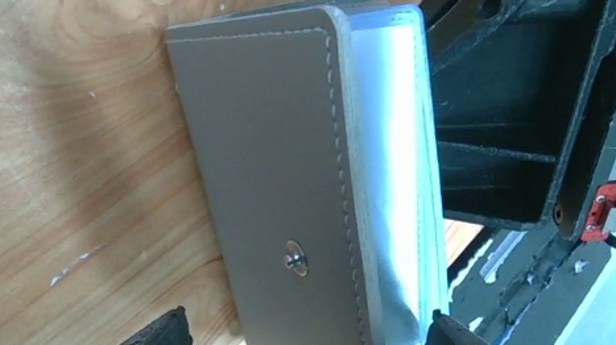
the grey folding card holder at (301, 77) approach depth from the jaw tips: 0.02 m
